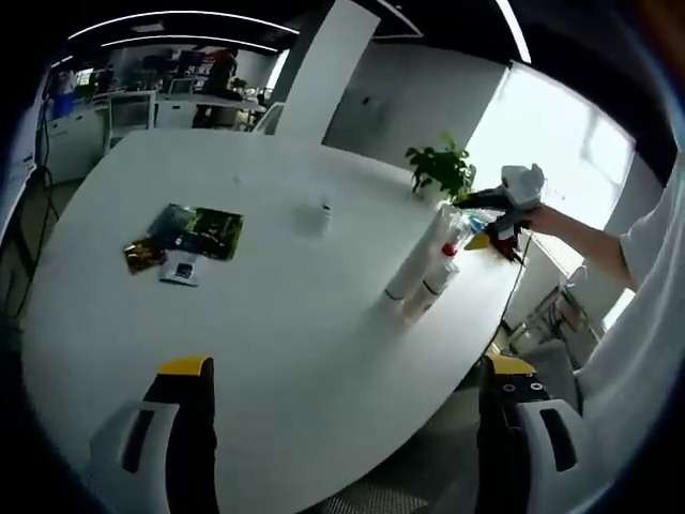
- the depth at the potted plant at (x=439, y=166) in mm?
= 927
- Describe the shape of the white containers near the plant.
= They are long cylinders.
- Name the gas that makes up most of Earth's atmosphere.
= Nitrogen.
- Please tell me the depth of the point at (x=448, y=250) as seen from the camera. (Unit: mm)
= 306
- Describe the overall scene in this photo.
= A large white table in an office-like room holds a few shiny packets, some white cylindrical containers and a leafy green plant. A person on the right is reaching over the table with a gripper-like device, and two yellow-tipped black jaws show at the bottom of the view. More desks and a bright window are visible further back.
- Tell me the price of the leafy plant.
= Can't tell from the photo.
